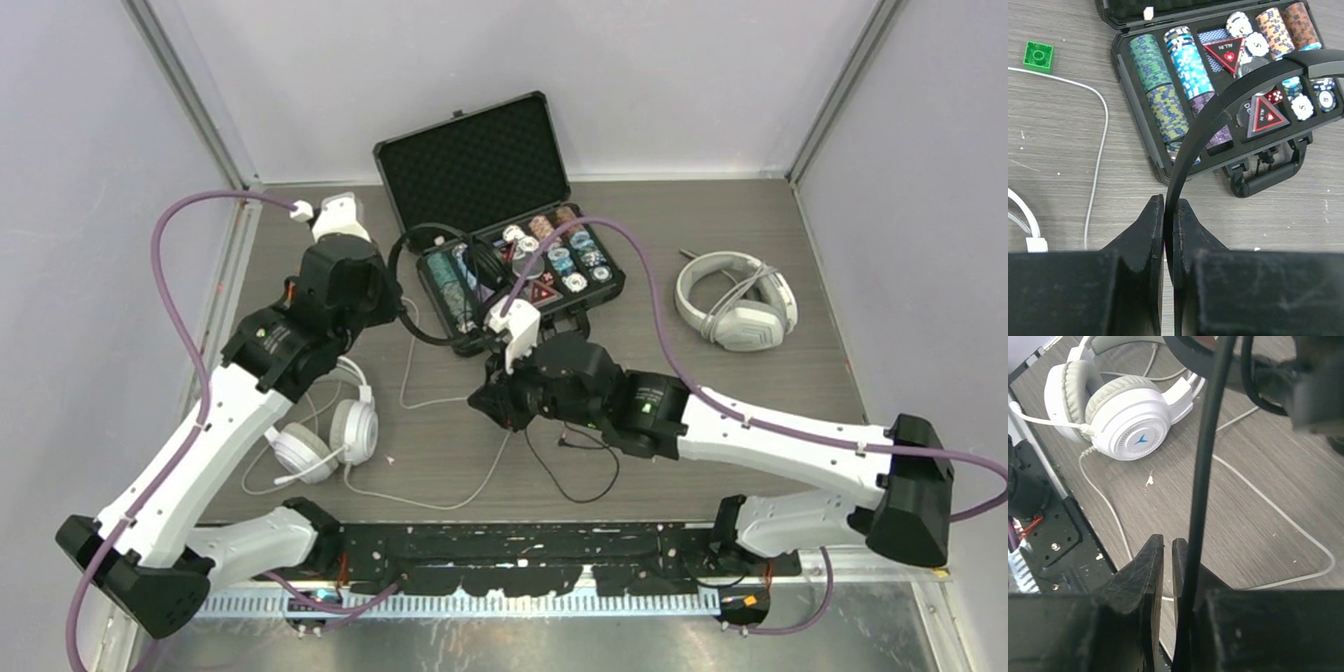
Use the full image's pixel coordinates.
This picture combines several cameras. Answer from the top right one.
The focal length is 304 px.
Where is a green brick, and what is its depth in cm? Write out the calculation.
Pixel: (1036, 56)
Edge pixels: (1024, 54), (1053, 60)
Span in pixels = √((1053 − 1024)² + (60 − 54)²) = 30 px
Actual span ≈ 3.7 cm
Depth = focal length × actual span / span in pixels = 304 × 3.7 / 30 = 37.5 cm
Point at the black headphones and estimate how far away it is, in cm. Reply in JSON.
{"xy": [1323, 63], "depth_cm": 9.7}
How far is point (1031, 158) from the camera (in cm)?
38.6
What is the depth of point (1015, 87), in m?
0.392
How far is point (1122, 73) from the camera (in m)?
0.389
